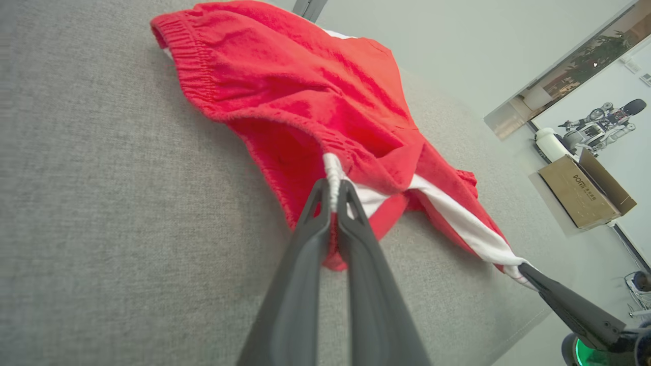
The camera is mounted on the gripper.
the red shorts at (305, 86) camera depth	6.7 inches.
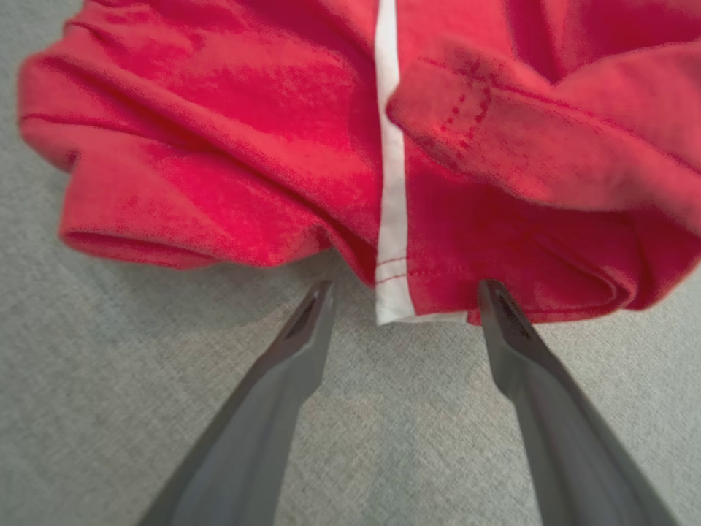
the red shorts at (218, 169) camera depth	4.0 inches.
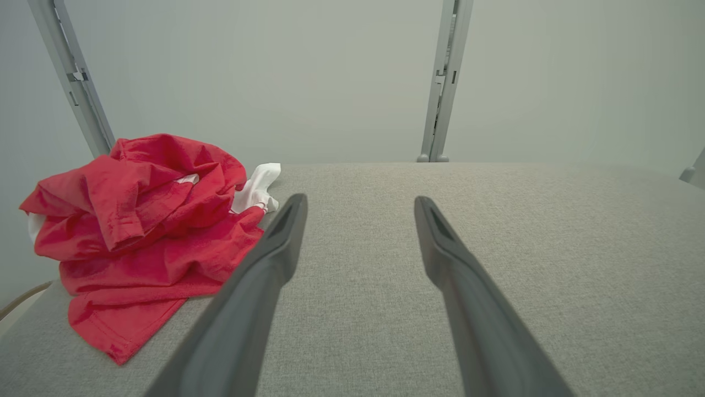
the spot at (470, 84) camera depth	30.9 inches.
